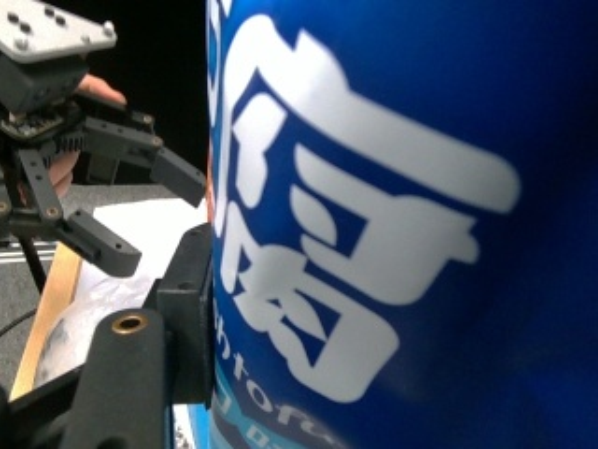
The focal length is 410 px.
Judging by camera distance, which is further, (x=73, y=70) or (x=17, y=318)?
(x=17, y=318)

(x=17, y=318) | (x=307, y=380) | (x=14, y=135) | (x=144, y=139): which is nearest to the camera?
(x=307, y=380)

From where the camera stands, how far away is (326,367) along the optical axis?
0.063 m

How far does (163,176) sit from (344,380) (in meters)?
0.228

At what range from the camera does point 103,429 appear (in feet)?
0.172

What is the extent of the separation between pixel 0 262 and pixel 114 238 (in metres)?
1.233

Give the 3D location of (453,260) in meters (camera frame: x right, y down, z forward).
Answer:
(0.018, 0.004, 0.049)

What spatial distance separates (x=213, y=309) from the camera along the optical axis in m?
0.089

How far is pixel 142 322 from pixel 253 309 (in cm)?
2.4

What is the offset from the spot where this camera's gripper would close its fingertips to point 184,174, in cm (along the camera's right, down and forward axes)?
(-7.3, -4.1, 14.5)

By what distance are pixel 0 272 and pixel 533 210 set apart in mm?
1400

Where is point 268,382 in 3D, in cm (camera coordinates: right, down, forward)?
(-0.6, 2.8, 7.1)

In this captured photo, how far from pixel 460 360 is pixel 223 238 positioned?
3.9 cm

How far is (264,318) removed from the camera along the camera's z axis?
65 mm

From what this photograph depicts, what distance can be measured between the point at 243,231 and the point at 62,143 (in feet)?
0.703

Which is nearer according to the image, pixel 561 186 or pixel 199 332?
pixel 561 186

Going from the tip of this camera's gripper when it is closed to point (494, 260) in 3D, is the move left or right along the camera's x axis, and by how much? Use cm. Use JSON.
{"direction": "right", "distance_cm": 2.4}

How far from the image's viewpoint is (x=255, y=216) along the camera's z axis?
0.191 feet

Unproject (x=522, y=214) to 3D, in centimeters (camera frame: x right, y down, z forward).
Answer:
(2.4, -0.1, 4.6)

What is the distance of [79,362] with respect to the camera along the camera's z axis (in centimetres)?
23.0

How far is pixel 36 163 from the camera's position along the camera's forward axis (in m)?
0.200

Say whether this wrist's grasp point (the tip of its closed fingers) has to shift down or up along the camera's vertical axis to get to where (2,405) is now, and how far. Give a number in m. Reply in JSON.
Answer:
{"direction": "down", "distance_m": 0.018}

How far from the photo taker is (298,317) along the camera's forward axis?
6.1 centimetres

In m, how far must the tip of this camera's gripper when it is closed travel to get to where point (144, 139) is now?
0.182

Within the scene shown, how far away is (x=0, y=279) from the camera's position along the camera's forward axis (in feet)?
3.561

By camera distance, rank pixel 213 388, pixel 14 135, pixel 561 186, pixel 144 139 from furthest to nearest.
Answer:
1. pixel 144 139
2. pixel 14 135
3. pixel 213 388
4. pixel 561 186
